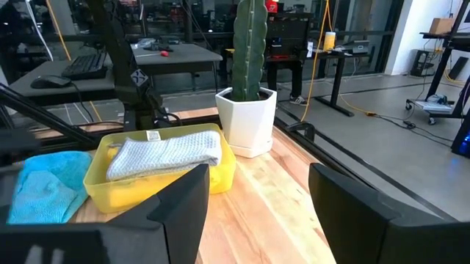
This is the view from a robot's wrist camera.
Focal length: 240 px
(1) How far in front of the end effector tip, along its axis, is the small white tag at pixel (152, 134)? In cm, please. Return JSON.
Solution: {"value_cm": 36.6}
(2) Is the towel at pixel (145, 158) less than 90 cm away from the gripper tips or not? Return JSON.
Solution: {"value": true}
(3) The small white tag at pixel (152, 134) sits on which side of the fingers, left or right? Return JSON.
Solution: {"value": "left"}
